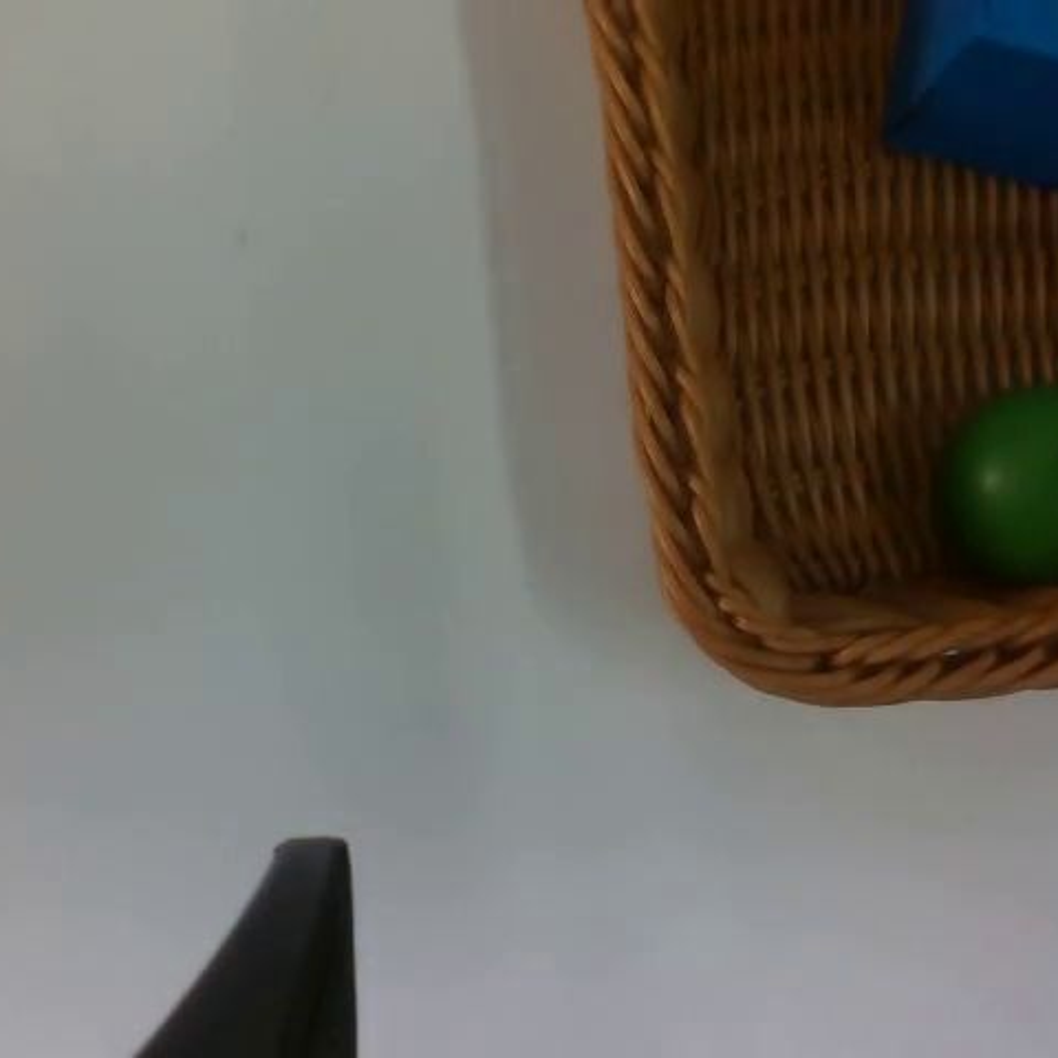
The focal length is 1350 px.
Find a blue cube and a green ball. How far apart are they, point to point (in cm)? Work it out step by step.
Blue cube: pixel (988, 71), depth ~ 30.3 cm
Green ball: pixel (1012, 463), depth ~ 29.1 cm
Difference in the image plane ~ 8.8 cm
Depth difference = 30.3 - 29.1 = 1.2 cm
Total distance = sqrt(difference in the image plane**2 + depth difference**2) = sqrt(8.8**2 + 1.2**2) = 8.9 cm
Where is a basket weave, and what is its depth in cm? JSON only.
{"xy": [832, 296], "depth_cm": 33.6}
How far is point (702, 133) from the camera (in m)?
0.346
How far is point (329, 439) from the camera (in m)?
0.340
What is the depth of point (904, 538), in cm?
32.4
